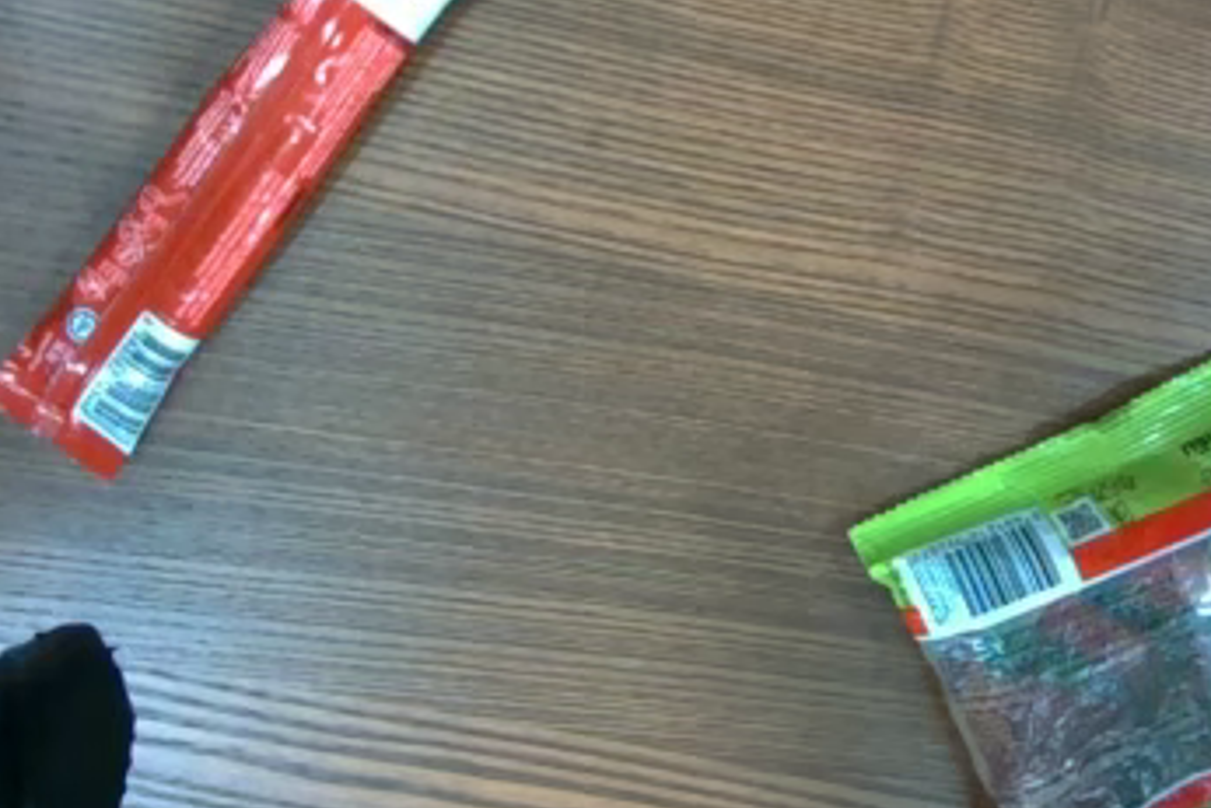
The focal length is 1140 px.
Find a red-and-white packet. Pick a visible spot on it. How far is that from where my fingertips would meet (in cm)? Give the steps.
Where the fingertips would meet: pixel (688, 687), depth: about 9.5 cm
Red-and-white packet: pixel (78, 386), depth: about 25.3 cm
Forward = object depth - fingertip depth = 25.3 - 9.5 = 15.8 cm
Right of the fingertips: about -13.8 cm
Down from the fingertips: about -1.1 cm
Total distance = sqrt(forward^2 + right^2 + down^2) = sqrt(15.8^2 + (-13.8)^2 + (-1.1)^2) = 21.0 cm
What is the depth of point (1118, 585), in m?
0.267
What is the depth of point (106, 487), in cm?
26.3
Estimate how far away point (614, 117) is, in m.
0.266
